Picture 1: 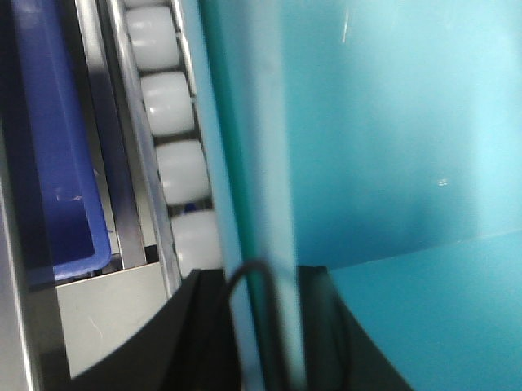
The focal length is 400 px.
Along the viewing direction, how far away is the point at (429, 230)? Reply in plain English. The point at (429, 230) has a depth from the camera of 0.226 metres.
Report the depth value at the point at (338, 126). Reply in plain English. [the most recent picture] The camera is separated from the point at (338, 126) by 0.222 metres.
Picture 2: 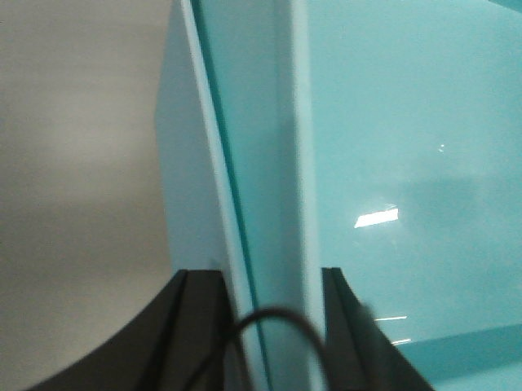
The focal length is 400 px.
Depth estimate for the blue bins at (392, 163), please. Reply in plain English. From the lens, the blue bins at (392, 163) is about 0.209 metres away.
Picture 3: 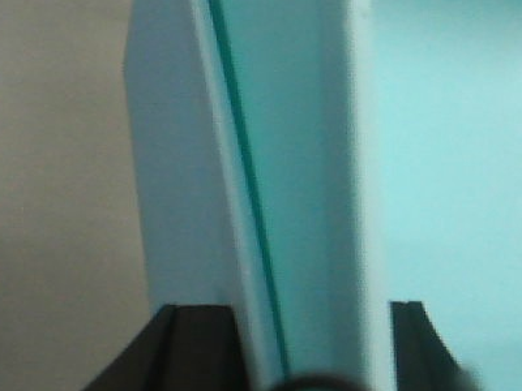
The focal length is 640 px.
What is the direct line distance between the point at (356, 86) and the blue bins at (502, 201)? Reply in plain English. Taking depth into account, the point at (356, 86) and the blue bins at (502, 201) are 0.147 metres apart.
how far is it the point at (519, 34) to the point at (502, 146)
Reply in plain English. The vector from the point at (519, 34) to the point at (502, 146) has a length of 0.041 metres.
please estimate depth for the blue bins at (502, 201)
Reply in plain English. Looking through the camera, the blue bins at (502, 201) is about 0.209 metres away.
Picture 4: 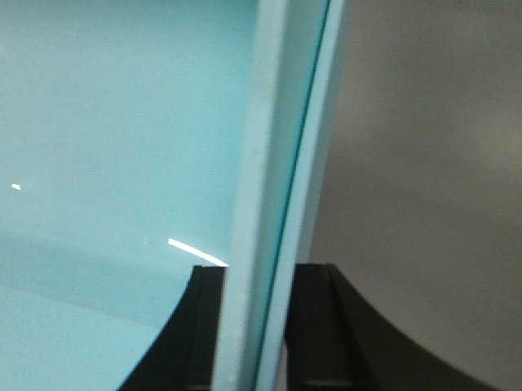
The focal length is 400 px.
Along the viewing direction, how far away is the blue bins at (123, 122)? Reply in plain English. The estimated depth of the blue bins at (123, 122) from the camera is 0.196 metres.
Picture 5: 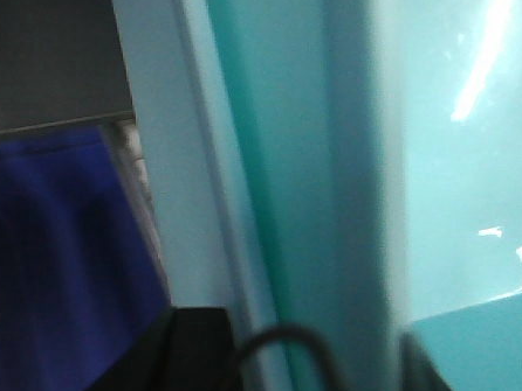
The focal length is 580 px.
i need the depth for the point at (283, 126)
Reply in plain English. Measured from the camera, the point at (283, 126) is 0.099 metres away.
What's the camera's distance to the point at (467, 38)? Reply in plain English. The range from the camera to the point at (467, 38) is 0.186 metres.
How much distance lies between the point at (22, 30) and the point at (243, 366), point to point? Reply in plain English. Measured point to point, the point at (22, 30) and the point at (243, 366) are 0.471 metres apart.
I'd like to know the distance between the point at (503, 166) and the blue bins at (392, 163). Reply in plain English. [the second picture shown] The distance of the point at (503, 166) from the blue bins at (392, 163) is about 0.093 metres.
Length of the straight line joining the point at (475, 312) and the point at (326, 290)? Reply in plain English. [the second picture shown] The point at (475, 312) and the point at (326, 290) are 0.188 metres apart.
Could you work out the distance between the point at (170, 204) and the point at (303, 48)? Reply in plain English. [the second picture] A straight line from the point at (170, 204) to the point at (303, 48) would be 0.193 metres long.
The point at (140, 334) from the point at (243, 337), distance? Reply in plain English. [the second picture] The actual distance between the point at (140, 334) and the point at (243, 337) is close to 0.035 metres.
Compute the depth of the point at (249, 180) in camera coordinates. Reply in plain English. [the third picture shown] The depth of the point at (249, 180) is 0.111 metres.
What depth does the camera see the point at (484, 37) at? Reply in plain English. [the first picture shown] The point at (484, 37) has a depth from the camera of 0.220 metres.
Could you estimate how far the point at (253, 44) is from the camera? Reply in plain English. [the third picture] The point at (253, 44) is at a depth of 0.109 metres.
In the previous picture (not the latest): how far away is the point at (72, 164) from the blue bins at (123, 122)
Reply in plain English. The straight-line distance between the blue bins at (123, 122) and the point at (72, 164) is 0.035 metres.
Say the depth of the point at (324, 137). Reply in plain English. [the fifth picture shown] The point at (324, 137) is at a depth of 0.088 metres.
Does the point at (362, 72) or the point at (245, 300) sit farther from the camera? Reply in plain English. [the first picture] Between the point at (362, 72) and the point at (245, 300), the one lying at greater depth is the point at (362, 72).
